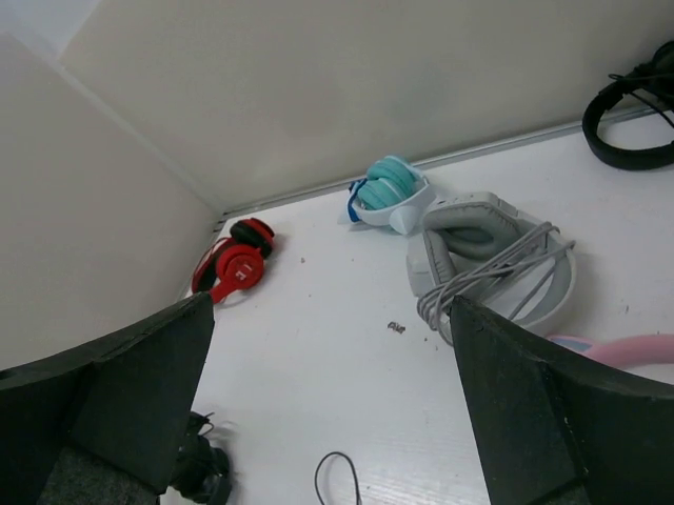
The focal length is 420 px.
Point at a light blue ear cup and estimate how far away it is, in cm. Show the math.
Position in the image: (390, 184)
Opposite edges: (359, 197), (408, 170)
Span in the image = √((408 - 359)² + (197 - 170)²) = 56 px
True span ≈ 8.8 cm
Depth = focal length · true span / span in the image = 420 · 8.8 / 56 = 66.0 cm
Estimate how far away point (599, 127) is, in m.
0.57
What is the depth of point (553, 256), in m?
0.46
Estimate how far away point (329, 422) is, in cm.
51.9
